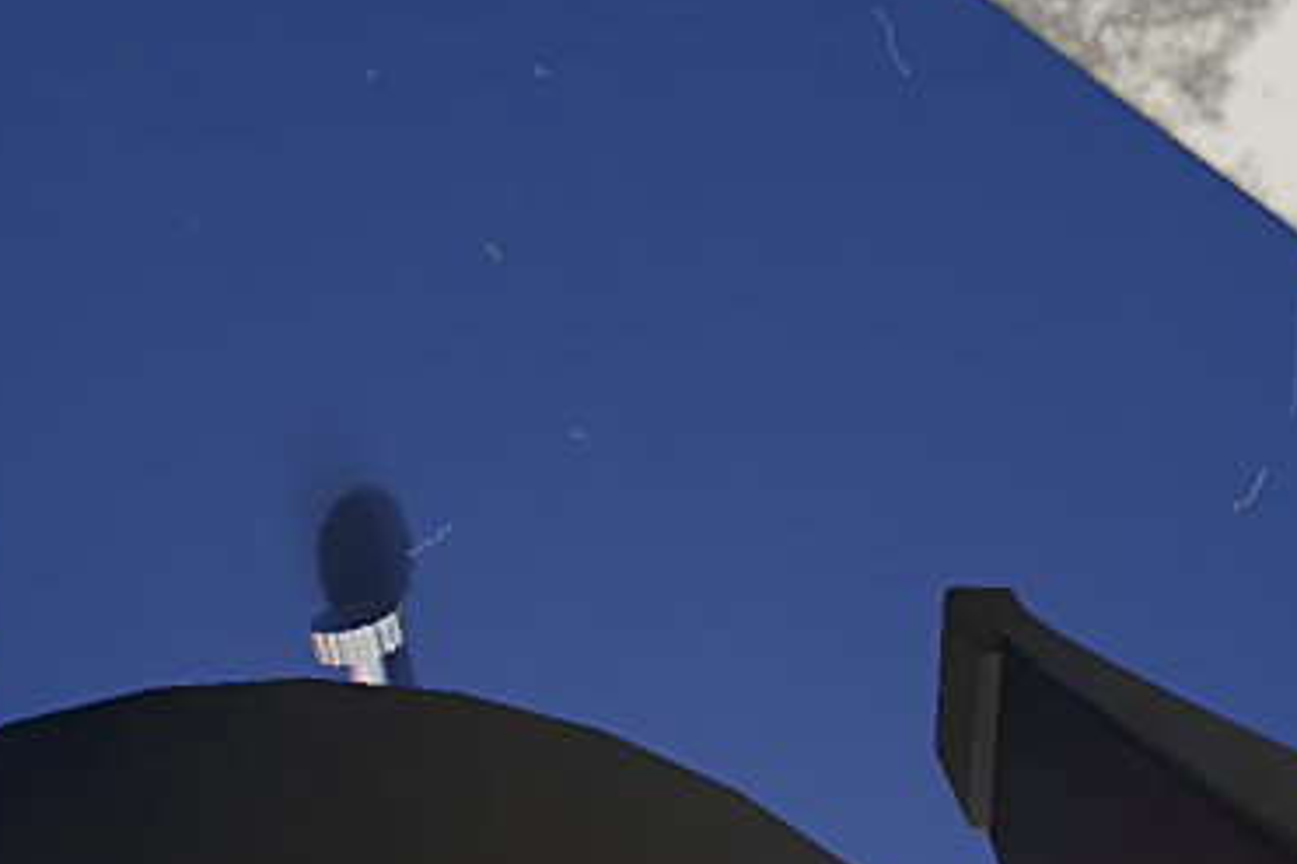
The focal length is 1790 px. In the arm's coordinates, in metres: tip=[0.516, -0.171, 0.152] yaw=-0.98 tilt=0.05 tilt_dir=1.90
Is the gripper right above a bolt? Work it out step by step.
Bolt: pixel (358, 638)
Where the gripper would land: (517, 409)
Error right in the image ≈ -0.022 m
Error up in the image ≈ -0.031 m
Image right, in the arm's axes = (cos(yaw), sin(yaw)) = (cos(-0.98), sin(-0.98)) = (0.557, -0.830)
Image up, in the arm's axes = (-sin(yaw), cos(yaw)) = (0.830, 0.557)
Move = error right × image right + error up × image up = -0.022 × (0.557, -0.830) + (-0.031) × (0.830, 0.557) = (-0.038, 0.001) m
Target = tip + move = (0.516, -0.171) + (-0.038, 0.001) = (0.478, -0.170) m
Distance to move = √((-0.038)² + 0.001²) = 0.038 m
Lined up (within 0.02 m)? 0.038 ≥ 0.02, so no
